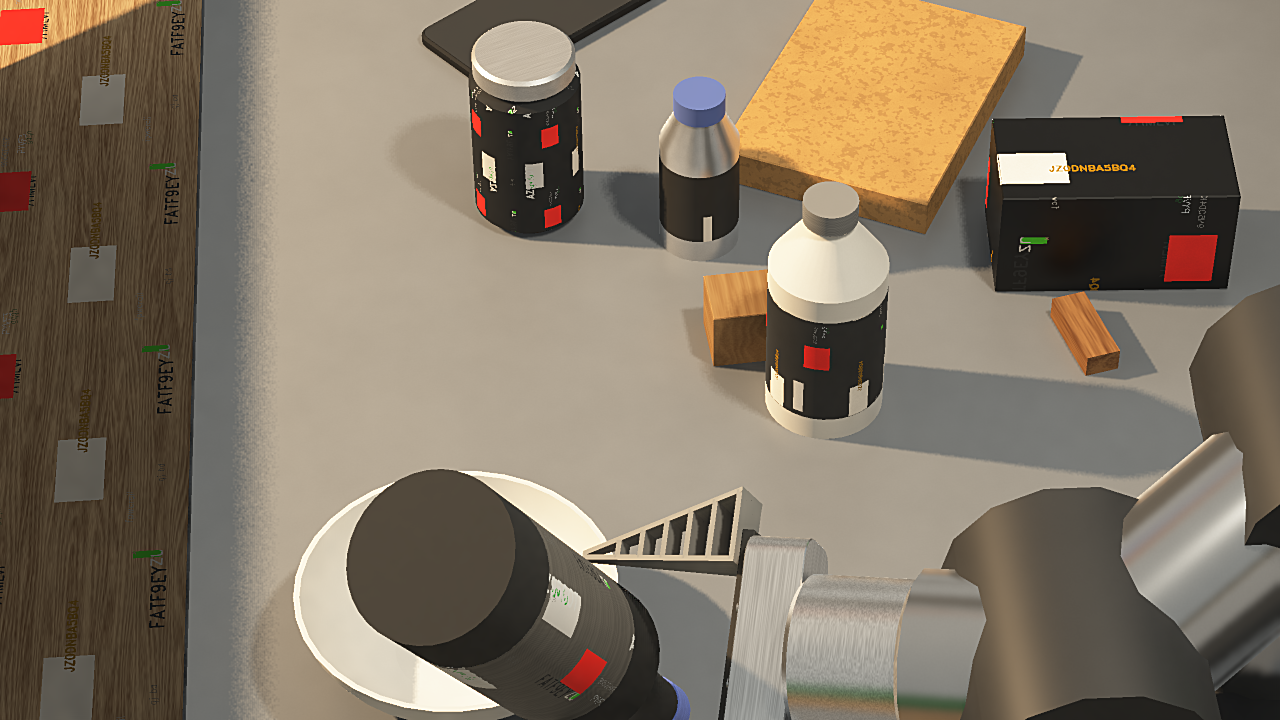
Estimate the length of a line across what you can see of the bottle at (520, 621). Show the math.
Actual size ≈ 7.5 cm
Edge pixels: (472, 688), (574, 550)
Size in the image = √((574 − 472)² + (688 − 550)²) = 172 px
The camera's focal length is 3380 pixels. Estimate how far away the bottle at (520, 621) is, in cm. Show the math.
Depth = focal length × actual size / size in the image = 3380 × 7.5 / 172 = 147.4 cm
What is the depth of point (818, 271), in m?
1.802
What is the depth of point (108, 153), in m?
2.988
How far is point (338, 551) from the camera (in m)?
1.768
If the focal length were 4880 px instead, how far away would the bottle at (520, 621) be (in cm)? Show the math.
Depth = focal length × actual size / size in the image = 4880 × 7.5 / 172 = 212.8 cm
